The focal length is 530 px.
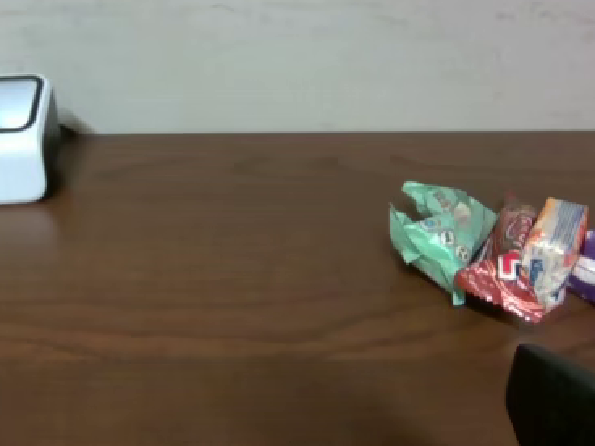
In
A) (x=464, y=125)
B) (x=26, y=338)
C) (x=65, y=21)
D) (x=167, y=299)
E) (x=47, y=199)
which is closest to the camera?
(x=26, y=338)

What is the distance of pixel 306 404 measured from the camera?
29.5 centimetres

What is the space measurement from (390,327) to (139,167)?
0.308 meters

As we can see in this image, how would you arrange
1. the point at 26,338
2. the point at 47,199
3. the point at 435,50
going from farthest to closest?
1. the point at 435,50
2. the point at 47,199
3. the point at 26,338

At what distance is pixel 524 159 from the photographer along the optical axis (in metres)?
0.583

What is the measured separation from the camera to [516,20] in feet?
1.864

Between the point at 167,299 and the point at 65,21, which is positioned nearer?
the point at 167,299

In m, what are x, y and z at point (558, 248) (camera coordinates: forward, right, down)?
(0.354, 0.163, 0.016)

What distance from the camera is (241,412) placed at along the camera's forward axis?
28.7cm

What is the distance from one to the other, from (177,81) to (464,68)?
1.026ft

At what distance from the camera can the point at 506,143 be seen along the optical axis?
24.38 inches

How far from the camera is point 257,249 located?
416 millimetres

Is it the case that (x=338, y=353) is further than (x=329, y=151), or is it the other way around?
(x=329, y=151)

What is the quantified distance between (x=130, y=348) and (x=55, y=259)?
120 millimetres

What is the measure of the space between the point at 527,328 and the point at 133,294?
0.264 metres

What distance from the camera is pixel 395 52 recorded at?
57.2 centimetres

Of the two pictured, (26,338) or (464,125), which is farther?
(464,125)

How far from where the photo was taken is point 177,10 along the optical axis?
0.526 m

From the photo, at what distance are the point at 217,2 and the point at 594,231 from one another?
0.391 m

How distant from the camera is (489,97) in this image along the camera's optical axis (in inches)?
24.08

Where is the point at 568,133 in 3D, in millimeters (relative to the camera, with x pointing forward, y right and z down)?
(649, 311, -105)

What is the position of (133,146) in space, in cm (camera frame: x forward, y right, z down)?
(56.6, -18.3, -8.6)

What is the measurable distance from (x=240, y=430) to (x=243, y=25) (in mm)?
412
